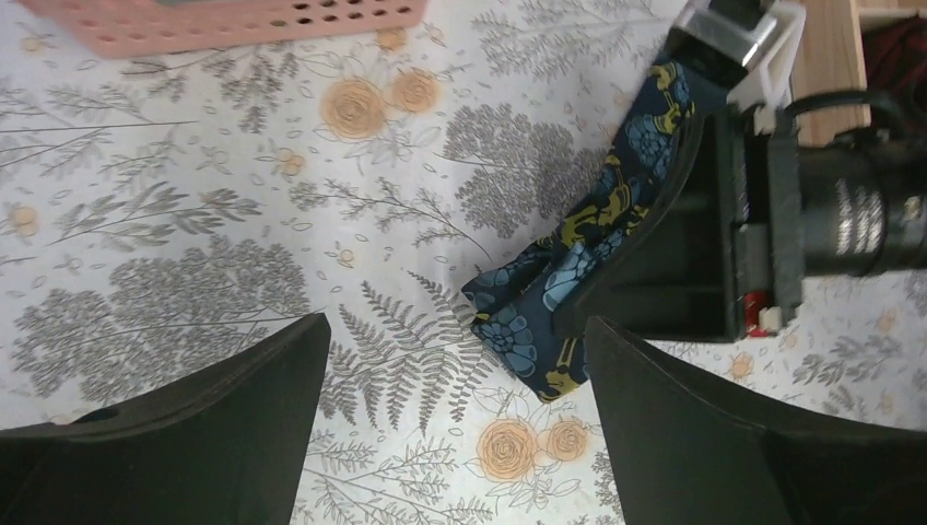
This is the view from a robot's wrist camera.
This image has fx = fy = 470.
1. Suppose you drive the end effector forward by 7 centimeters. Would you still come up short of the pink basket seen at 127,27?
Yep.
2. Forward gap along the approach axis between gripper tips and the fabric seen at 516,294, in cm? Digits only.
7.9
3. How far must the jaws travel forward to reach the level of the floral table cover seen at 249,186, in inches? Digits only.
5.4
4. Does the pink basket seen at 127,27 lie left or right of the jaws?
left
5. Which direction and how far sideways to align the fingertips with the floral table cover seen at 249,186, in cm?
12.8 to the left
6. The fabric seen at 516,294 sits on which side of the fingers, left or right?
right
